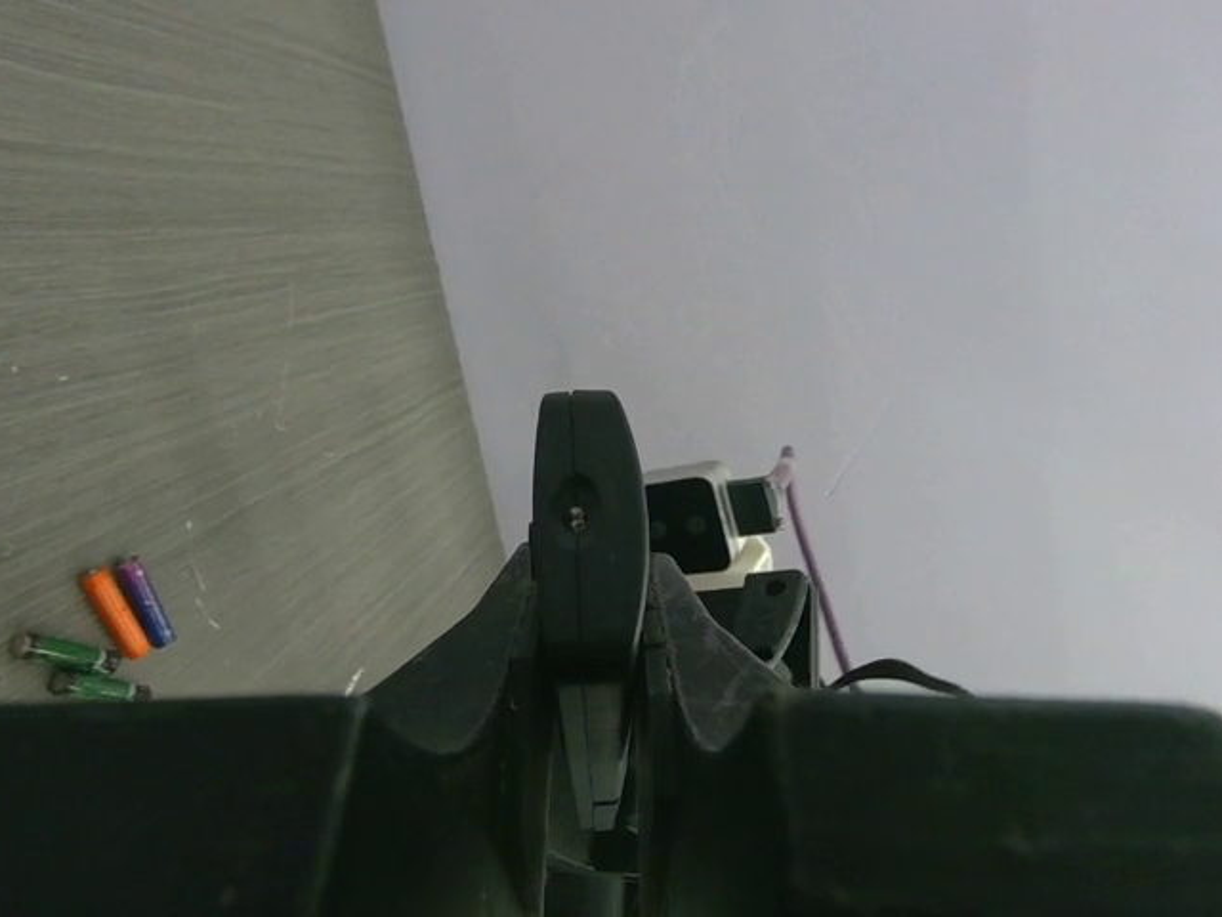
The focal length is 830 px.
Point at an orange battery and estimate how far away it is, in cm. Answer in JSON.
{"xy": [102, 591], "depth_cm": 34.2}
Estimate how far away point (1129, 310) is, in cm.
66.7
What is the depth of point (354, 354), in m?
0.575
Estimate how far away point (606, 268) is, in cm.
72.9
